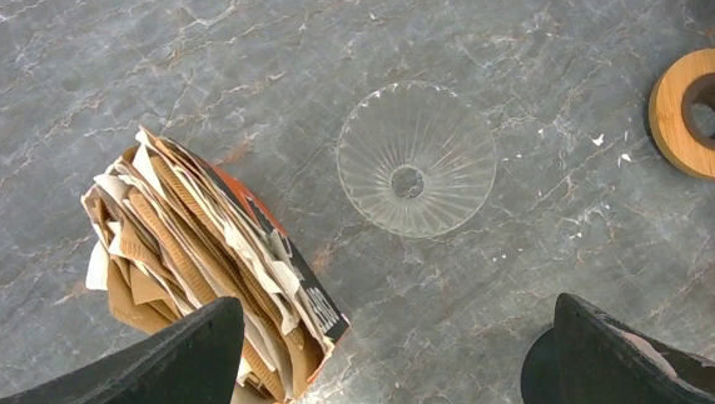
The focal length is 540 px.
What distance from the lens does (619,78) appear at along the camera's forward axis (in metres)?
0.416

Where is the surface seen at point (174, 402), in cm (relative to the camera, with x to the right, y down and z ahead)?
(-3.5, 3.9, 10.4)

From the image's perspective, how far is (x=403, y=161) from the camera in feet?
1.282

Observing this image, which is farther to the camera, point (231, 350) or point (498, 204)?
point (498, 204)

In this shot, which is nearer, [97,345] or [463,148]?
[463,148]

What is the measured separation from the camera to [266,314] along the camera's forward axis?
0.251 meters

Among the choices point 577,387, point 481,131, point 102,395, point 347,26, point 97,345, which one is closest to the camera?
point 102,395

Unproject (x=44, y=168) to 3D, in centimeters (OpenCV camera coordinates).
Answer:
(-22.1, -2.3, 40.5)

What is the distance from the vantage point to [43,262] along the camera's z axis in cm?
39.5

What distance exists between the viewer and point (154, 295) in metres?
0.242

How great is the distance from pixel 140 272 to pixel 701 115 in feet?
1.361

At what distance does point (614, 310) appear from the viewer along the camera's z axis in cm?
38.6

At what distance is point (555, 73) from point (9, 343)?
44.1 cm

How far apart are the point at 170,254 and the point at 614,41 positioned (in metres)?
0.368

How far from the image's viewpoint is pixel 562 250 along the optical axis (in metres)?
0.394

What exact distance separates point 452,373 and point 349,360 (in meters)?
0.075

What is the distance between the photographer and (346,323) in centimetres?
37.7

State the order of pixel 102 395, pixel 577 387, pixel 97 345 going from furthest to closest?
pixel 97 345
pixel 577 387
pixel 102 395

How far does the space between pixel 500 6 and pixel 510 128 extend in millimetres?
97

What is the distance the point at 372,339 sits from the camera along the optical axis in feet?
1.261

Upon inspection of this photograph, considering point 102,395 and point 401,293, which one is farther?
point 401,293

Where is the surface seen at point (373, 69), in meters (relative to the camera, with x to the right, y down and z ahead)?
(0.013, -0.099, 0.417)

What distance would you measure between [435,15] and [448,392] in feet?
0.932
